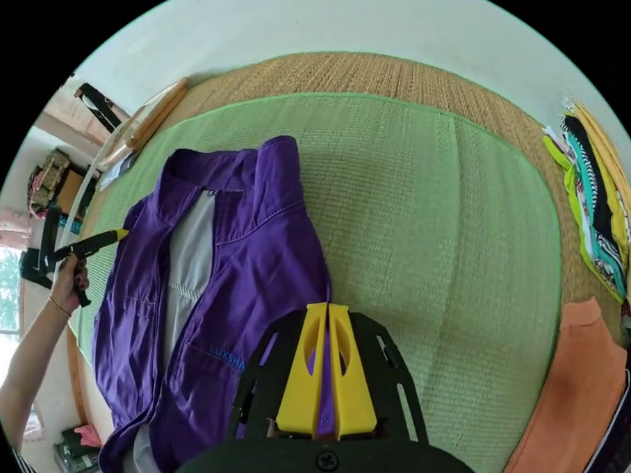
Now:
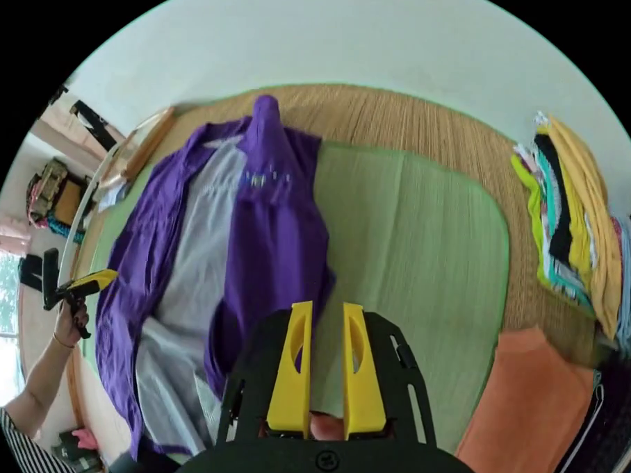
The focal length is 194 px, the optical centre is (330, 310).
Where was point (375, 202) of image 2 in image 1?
[436, 157]
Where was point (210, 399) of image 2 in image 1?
hidden
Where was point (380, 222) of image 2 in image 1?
[445, 177]
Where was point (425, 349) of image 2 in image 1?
[502, 319]
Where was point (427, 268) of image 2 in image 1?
[497, 230]
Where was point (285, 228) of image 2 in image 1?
moved
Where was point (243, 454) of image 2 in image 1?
on the gripper
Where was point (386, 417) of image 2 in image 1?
on the gripper
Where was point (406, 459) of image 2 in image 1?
on the gripper
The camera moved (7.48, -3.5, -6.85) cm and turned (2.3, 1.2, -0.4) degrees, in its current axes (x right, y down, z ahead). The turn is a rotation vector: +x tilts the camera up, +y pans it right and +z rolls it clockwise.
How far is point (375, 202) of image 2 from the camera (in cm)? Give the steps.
In image 1: (436, 157)
Lens distortion: too large to triangulate
Depth by eye: about 28.1 cm
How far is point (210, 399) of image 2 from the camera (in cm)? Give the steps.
In image 1: hidden, so can't triangulate
Depth by eye: about 26.4 cm
